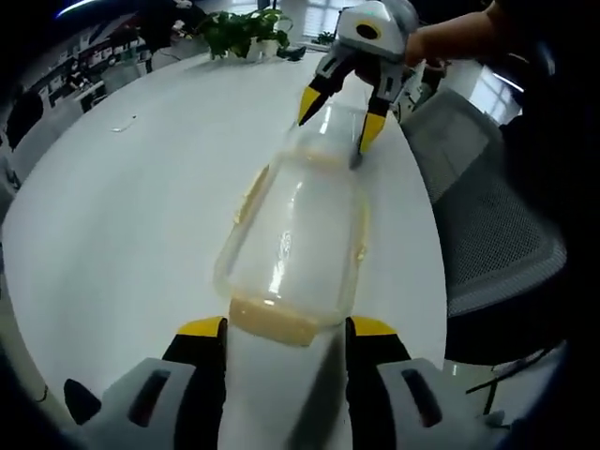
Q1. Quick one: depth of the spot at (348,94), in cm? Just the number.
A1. 44.4

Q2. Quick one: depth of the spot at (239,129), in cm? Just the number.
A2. 26.3

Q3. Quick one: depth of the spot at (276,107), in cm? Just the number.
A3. 32.3

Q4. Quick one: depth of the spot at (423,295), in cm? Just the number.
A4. 15.3

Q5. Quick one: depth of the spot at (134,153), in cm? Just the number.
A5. 21.9

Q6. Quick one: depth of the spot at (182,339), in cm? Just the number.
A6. 7.2

